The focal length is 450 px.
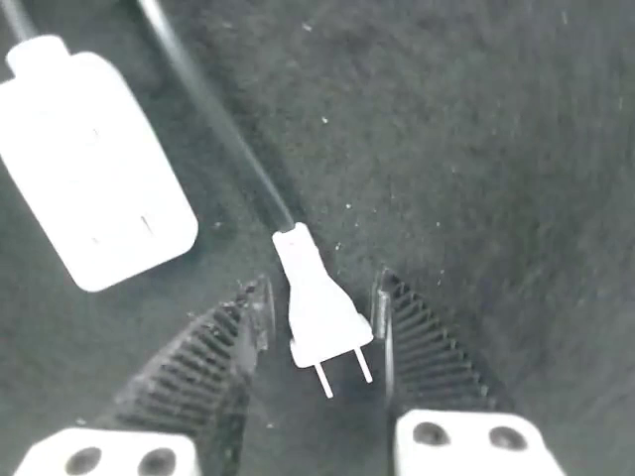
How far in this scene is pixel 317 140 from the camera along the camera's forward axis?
126 mm

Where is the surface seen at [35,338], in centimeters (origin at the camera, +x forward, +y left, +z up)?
(12.6, 7.7, -3.0)

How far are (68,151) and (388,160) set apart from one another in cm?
8.3

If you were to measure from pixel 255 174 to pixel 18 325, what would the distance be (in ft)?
0.254

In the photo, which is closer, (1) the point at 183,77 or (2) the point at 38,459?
(2) the point at 38,459

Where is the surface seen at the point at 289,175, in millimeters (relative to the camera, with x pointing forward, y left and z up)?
(127, 6, 16)

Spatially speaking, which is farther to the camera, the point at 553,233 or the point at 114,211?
the point at 553,233

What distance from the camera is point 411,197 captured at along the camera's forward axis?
13.4 centimetres

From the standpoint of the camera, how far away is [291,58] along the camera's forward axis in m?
0.121

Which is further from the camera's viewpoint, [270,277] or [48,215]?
[270,277]

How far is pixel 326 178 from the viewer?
0.129 m

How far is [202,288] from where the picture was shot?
130 mm

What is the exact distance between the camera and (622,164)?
0.142 metres

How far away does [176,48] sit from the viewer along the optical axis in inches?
4.58

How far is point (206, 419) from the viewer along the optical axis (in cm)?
8.2

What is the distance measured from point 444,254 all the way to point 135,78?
100mm

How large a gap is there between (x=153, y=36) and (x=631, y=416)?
0.665 ft

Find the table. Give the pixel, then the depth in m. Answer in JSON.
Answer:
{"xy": [476, 149], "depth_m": 0.134}
